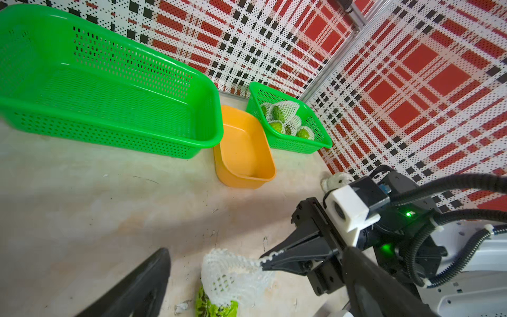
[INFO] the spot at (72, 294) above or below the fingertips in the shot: below
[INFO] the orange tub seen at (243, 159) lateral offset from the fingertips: left: 37 millimetres
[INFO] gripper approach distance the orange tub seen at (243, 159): 414 millimetres
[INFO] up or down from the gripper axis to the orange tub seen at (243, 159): down
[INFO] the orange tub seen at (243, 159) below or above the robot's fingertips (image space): above
